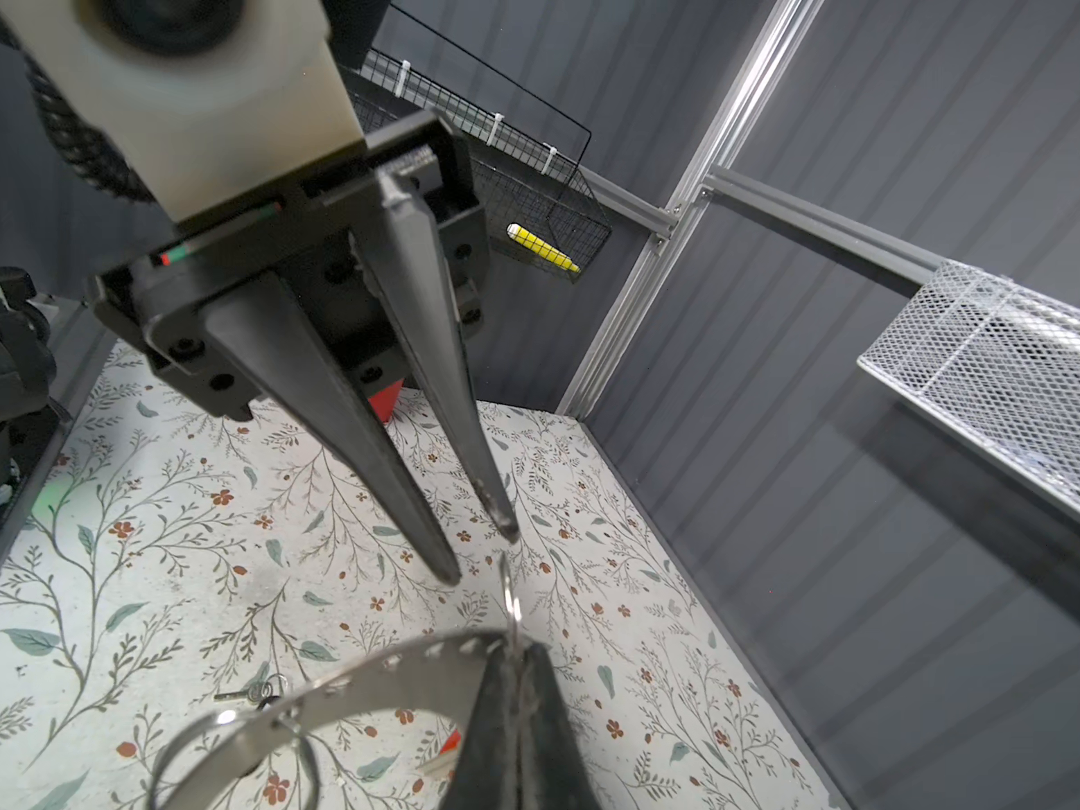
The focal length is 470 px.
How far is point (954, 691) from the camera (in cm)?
45.3
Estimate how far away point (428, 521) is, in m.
0.107
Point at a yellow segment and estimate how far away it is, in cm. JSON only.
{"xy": [520, 235], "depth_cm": 56.2}
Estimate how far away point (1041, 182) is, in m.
0.450
